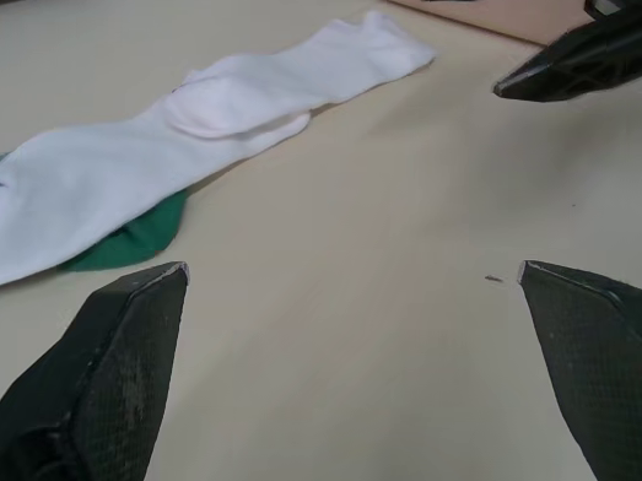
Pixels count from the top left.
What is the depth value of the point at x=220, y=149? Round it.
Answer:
28 centimetres.
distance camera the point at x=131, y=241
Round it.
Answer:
It's 22 centimetres away.
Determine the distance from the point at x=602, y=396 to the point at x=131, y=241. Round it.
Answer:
Around 20 centimetres.
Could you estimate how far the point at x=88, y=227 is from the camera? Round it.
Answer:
Somewhere near 22 centimetres.
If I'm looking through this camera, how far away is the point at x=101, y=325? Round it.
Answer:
I'd estimate 7 centimetres.
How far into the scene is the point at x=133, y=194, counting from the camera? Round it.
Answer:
24 centimetres from the camera.
